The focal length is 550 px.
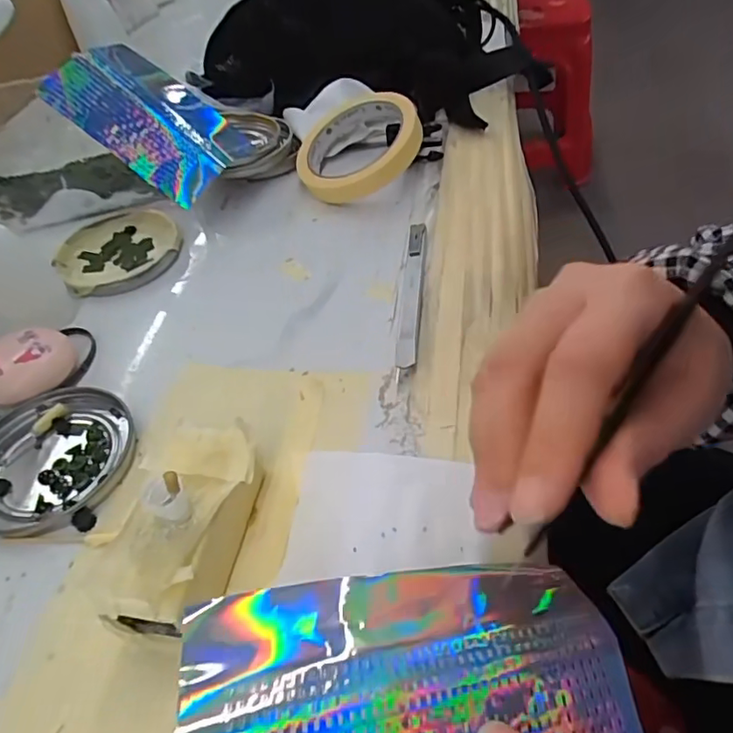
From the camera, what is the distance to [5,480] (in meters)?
0.285

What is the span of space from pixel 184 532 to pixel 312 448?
75mm

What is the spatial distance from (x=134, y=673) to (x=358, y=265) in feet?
0.800

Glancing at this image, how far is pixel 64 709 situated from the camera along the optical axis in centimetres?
21.5

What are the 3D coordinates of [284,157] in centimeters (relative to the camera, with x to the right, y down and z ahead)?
(-6.2, -16.2, 43.7)

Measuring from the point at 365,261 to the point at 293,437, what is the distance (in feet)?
0.446

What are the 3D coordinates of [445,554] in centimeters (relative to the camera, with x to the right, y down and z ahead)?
(3.4, 7.8, 22.9)

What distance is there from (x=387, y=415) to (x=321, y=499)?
5.4cm

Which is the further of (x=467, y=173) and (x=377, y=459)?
(x=467, y=173)

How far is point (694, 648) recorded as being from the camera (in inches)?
10.65

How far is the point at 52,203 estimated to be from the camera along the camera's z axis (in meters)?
0.425

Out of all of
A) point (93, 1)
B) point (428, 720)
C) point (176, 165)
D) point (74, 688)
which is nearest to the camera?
point (428, 720)

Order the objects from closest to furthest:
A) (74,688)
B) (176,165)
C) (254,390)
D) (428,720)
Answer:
(428,720) → (74,688) → (254,390) → (176,165)

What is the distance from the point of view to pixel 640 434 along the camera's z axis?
0.512ft

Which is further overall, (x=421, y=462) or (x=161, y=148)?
(x=161, y=148)

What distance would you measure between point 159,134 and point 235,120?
0.299 feet

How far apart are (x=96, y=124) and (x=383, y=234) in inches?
7.97

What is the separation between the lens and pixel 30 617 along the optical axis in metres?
0.240

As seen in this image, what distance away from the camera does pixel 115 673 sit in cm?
22.1

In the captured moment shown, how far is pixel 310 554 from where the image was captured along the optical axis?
0.785ft

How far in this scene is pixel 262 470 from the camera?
0.886 feet

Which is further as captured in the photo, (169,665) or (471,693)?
(169,665)

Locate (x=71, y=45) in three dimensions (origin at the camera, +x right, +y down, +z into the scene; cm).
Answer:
(-32.3, -35.6, 64.3)
